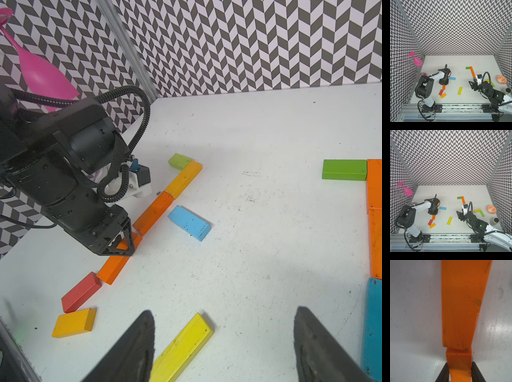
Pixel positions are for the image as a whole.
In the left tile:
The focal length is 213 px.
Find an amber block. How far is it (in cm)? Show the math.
Position in the image: (184, 178)
Opposite edges: (170, 194), (197, 163)
Span in pixels = sqrt((197 - 170)^2 + (194 - 163)^2) = 41 px
True span: about 8.8 cm
Distance from the camera = focal length * true span / span in pixels = 213 * 8.8 / 41 = 45.7 cm
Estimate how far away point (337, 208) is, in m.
0.31
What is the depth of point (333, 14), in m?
0.42
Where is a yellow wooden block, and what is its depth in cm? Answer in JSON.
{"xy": [181, 344], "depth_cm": 25.4}
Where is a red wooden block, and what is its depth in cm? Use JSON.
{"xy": [81, 292], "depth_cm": 34.7}
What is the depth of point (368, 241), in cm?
26.9
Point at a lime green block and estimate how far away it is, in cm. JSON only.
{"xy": [180, 159], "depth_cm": 48.7}
